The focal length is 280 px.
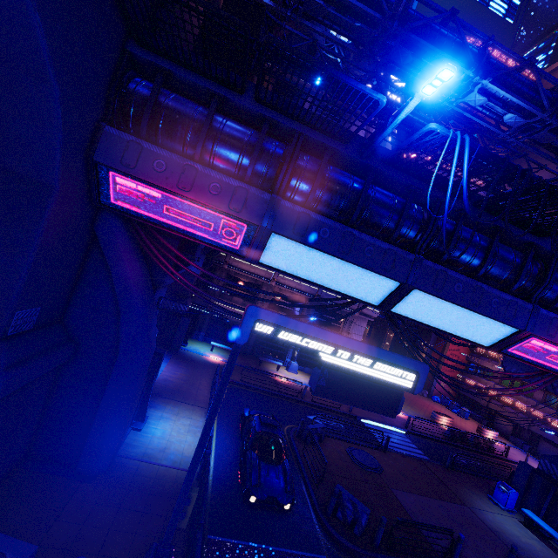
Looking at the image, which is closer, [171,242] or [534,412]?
[171,242]

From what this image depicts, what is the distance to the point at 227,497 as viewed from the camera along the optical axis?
34.3ft

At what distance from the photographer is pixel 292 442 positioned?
50.7 ft

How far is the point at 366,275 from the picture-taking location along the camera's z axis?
29.7 ft

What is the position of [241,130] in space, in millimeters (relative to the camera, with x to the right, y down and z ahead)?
(-1080, -4333, 8133)

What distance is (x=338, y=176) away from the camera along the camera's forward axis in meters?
8.67

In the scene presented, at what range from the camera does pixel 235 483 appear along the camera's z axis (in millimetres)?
11281

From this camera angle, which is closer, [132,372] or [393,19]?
[132,372]

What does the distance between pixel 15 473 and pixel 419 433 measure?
26.6 m

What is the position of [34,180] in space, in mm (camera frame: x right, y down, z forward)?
(-5742, -2323, 6551)

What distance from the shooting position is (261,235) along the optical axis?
836 cm

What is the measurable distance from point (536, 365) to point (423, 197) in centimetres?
858

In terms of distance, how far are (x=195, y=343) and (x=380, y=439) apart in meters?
17.6

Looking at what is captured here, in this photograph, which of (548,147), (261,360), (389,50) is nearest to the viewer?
(389,50)

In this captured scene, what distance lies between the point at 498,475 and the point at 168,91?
3190 centimetres

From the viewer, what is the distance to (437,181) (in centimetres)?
884

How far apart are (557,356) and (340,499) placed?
1022 centimetres

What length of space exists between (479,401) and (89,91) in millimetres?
47765

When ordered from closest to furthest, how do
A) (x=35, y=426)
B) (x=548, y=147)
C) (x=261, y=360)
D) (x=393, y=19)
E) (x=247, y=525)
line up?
(x=35, y=426) < (x=247, y=525) < (x=393, y=19) < (x=548, y=147) < (x=261, y=360)

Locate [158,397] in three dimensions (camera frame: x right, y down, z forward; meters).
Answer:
(-6.55, 6.41, 15.14)

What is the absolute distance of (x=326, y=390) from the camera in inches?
283

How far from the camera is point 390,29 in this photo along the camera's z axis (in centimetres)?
1344

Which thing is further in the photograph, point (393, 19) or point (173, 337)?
point (173, 337)
